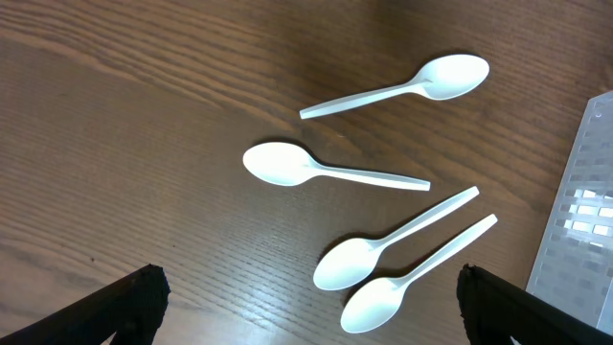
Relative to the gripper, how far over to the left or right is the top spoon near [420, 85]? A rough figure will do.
102mm to the right
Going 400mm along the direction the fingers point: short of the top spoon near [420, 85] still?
No
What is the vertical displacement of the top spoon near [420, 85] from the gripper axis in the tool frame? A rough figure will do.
20mm up
